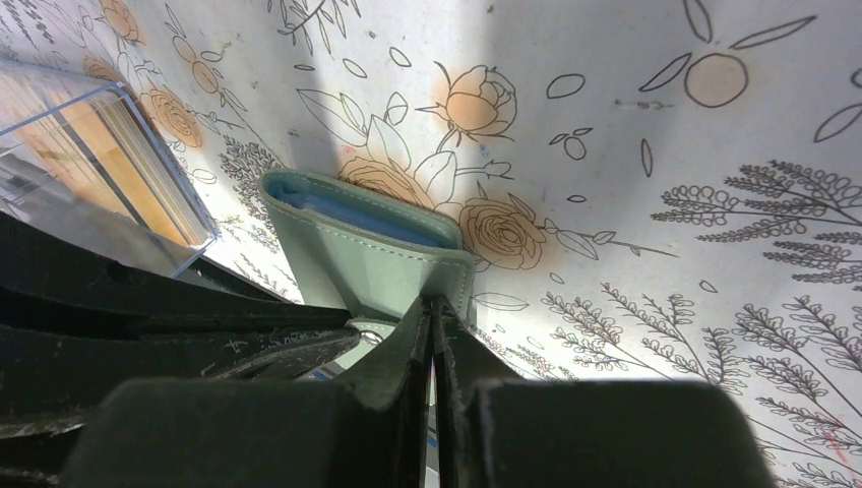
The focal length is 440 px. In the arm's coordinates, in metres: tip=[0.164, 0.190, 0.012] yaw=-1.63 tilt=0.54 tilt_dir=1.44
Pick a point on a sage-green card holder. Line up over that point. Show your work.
Sage-green card holder: at (363, 269)
Where the gripper would land: (448, 281)
Error right in the picture ≈ -0.024 m
Error up in the picture ≈ 0.009 m
Picture right, in the arm's axes = (cos(yaw), sin(yaw)) = (cos(-1.63), sin(-1.63)) = (-0.059, -0.998)
Picture up, in the arm's axes = (-sin(yaw), cos(yaw)) = (0.998, -0.059)
Move = error right × picture right + error up × picture up = -0.024 × (-0.059, -0.998) + 0.009 × (0.998, -0.059) = (0.010, 0.023) m
Goal = tip + move = (0.164, 0.190) + (0.010, 0.023) = (0.174, 0.213) m
Distance to move = √(0.010² + 0.023²) = 0.025 m
Lined up before the move (within 0.02 m)? 0.025 ≥ 0.02, so no
